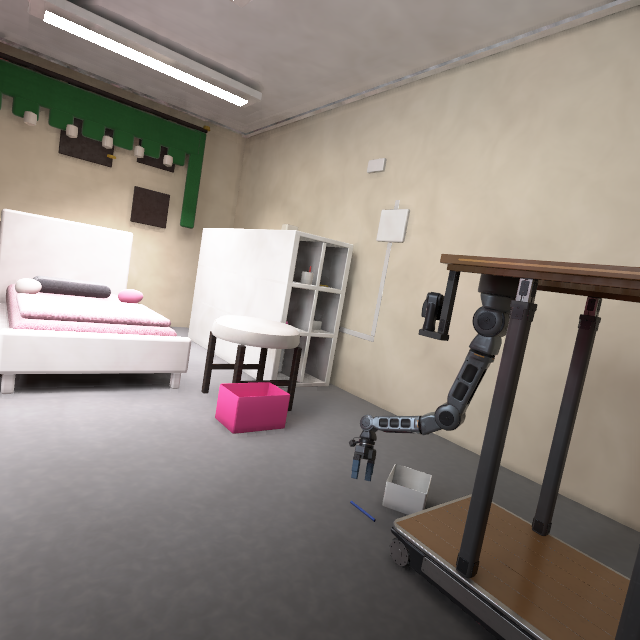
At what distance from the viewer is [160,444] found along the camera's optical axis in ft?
6.906

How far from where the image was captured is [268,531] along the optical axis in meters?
1.555

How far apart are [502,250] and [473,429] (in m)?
1.190

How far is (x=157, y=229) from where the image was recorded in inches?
204.63

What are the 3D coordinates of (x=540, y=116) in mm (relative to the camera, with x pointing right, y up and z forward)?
(1359, 1254, 2573)

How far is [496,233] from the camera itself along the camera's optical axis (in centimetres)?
274.4

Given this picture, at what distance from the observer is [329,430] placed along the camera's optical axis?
106.56 inches

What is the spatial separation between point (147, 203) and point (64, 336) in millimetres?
2997

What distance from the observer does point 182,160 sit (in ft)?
16.713

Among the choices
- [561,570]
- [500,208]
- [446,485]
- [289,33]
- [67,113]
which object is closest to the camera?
[561,570]

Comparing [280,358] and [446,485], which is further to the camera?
[280,358]

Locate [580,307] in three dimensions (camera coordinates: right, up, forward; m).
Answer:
(1.449, 0.070, 2.323)

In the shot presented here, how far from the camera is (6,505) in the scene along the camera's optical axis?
1.450m

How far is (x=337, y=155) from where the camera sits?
13.468 feet

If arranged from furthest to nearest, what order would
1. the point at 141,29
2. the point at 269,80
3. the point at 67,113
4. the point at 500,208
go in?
the point at 67,113
the point at 269,80
the point at 141,29
the point at 500,208

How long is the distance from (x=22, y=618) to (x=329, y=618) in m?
0.795

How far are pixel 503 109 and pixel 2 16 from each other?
4.153m

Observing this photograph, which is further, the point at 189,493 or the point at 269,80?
the point at 269,80

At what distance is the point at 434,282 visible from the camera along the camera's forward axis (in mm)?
3099

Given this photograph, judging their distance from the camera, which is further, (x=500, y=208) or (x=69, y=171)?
(x=69, y=171)

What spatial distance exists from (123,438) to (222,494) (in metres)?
0.692

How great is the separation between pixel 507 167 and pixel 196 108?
3791 millimetres

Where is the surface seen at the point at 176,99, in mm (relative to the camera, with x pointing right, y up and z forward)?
(-1635, 2512, 4757)
